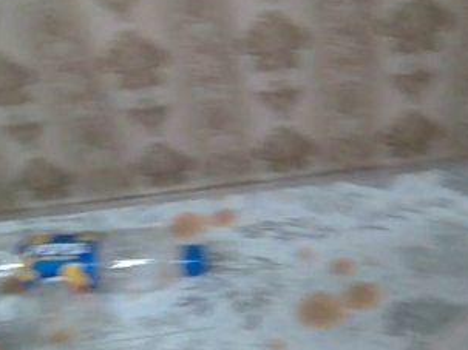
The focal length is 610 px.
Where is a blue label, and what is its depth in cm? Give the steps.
Pixel: (50, 255)
Endpoints: (22, 262), (98, 262)
Apparent span = 98 − 22 = 76 px
Physical span ≈ 7.4 cm
Depth = focal length × physical span / apparent span = 610 × 7.4 / 76 = 59.4 cm
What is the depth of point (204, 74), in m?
0.624
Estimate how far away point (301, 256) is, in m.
0.594
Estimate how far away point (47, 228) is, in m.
0.676
